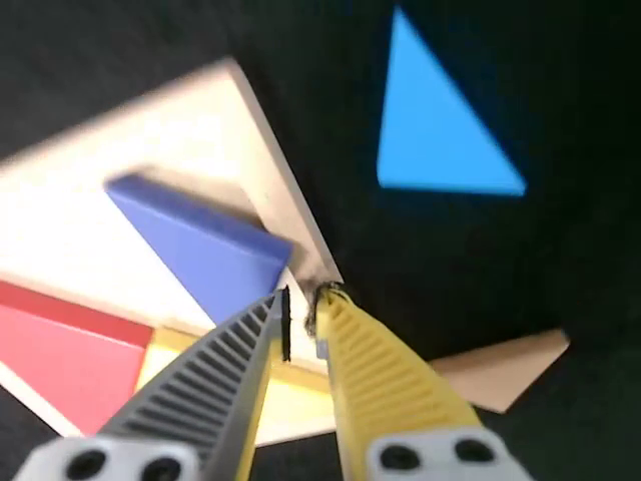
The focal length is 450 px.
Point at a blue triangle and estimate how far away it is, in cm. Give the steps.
Position in the image: (437, 147)
Edges: (377, 159), (464, 98)
Size in the image = sqrt((464 - 377)^2 + (159 - 98)^2) = 106 px
Physical size ≈ 2.2 cm
Distance from the camera = focal length * physical size / size in the image = 450 * 2.2 / 106 = 9.3 cm
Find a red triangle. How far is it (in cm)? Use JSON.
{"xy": [78, 355], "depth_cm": 14.0}
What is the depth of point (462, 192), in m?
0.109
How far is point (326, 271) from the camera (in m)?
0.121
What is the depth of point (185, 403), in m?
0.085
